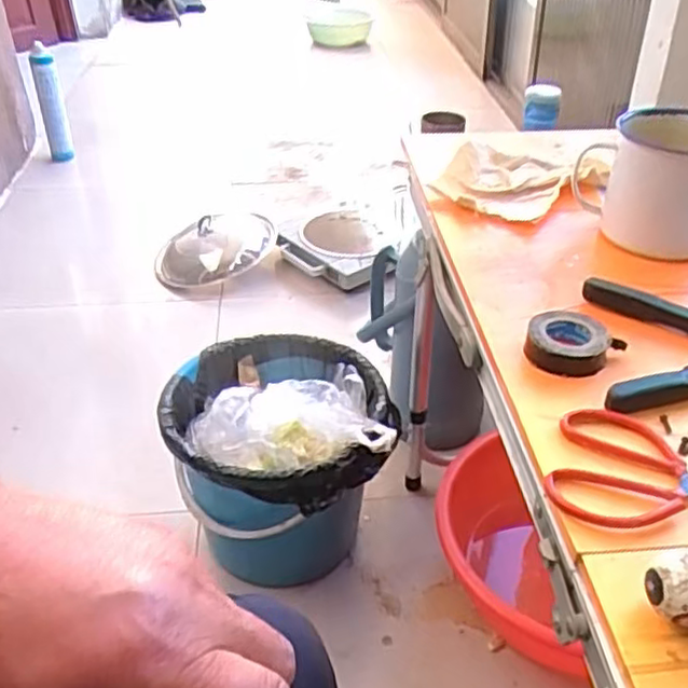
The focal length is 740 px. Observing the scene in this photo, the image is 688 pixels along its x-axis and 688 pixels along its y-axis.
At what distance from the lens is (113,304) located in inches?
64.43

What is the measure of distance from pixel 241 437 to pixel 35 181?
1.50m

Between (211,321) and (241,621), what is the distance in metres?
1.44

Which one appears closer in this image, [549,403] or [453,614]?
[549,403]

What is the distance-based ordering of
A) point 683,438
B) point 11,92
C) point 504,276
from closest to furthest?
1. point 683,438
2. point 504,276
3. point 11,92

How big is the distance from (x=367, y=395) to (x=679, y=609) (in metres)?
0.66

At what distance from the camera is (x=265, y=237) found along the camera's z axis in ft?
5.36

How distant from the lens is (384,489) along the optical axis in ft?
3.65

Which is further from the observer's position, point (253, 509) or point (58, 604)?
point (253, 509)

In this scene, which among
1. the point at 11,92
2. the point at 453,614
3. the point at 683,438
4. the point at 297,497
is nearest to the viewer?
the point at 683,438

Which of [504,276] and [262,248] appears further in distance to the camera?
[262,248]

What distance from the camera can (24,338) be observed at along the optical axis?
163.2cm

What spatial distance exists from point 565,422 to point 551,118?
0.78 meters

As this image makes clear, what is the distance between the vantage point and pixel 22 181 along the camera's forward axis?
208.5cm

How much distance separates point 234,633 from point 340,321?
4.304 feet

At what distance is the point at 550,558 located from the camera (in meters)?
0.40

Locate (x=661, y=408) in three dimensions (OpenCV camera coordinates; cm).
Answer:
(19.5, 3.9, 45.1)

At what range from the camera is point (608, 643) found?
343 millimetres

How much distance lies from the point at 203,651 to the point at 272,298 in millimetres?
1386

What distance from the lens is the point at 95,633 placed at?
0.659ft

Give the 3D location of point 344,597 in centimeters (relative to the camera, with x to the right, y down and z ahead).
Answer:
(0.1, 33.8, 97.7)

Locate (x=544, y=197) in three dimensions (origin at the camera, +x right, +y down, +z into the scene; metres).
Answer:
(0.184, -0.135, 0.682)

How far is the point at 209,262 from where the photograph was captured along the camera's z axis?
5.213 feet
